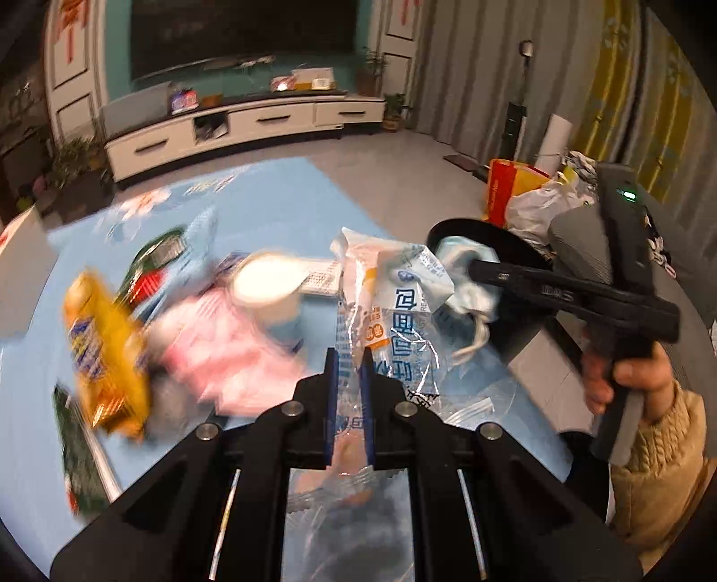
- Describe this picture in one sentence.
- A black gripper reaches over a blue-covered table cluttered with wrappers and packets in a living room, while a person's hand on the right holds another black gripper device near a black bin.
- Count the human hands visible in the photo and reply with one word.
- One
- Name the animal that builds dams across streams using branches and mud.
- The beaver
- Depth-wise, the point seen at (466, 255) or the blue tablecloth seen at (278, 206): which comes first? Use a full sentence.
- In the comparison between the point seen at (466, 255) and the blue tablecloth seen at (278, 206), the closer to the camera is the point seen at (466, 255).
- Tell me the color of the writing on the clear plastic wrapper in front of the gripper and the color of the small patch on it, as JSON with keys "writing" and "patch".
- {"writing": "blue", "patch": "orange"}
